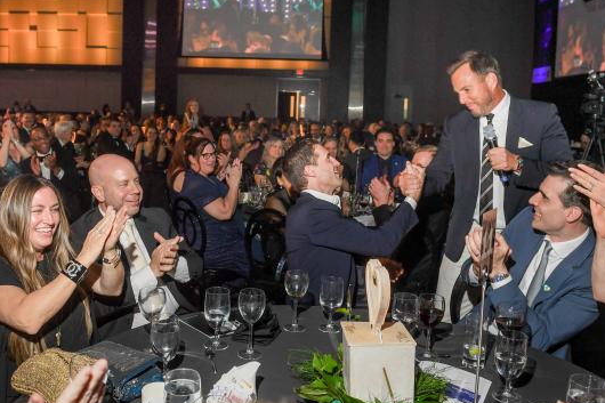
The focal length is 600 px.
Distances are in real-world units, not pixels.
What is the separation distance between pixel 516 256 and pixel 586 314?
0.46m

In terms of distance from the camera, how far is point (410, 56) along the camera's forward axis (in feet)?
50.5

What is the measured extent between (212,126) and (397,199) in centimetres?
806

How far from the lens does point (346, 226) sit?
2889 mm

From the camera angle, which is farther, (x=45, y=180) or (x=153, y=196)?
(x=153, y=196)

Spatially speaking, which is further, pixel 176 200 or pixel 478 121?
pixel 176 200

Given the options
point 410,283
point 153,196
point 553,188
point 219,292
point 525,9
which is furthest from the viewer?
point 525,9

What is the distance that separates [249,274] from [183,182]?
95 centimetres

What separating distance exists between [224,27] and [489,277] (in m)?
14.3

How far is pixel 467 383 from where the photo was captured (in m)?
1.85

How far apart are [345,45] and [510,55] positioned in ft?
13.4

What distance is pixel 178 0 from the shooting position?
15.9 metres

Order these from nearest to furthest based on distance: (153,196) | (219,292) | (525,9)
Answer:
(219,292), (153,196), (525,9)

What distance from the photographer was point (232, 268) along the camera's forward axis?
4144mm

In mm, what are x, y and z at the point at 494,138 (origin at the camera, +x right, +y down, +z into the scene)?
(987, -323, 3116)

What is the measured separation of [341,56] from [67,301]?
14.3m

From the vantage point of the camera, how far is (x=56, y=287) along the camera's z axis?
1.96 metres

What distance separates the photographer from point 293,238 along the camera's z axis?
2.97 m

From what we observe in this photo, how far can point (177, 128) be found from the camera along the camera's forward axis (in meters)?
10.4

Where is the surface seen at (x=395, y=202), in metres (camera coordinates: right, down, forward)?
(0.85, 0.01, 5.55)

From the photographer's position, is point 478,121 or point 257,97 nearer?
point 478,121

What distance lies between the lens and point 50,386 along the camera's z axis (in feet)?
4.87

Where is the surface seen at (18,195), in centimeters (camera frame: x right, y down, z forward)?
(-104, -2, 215)
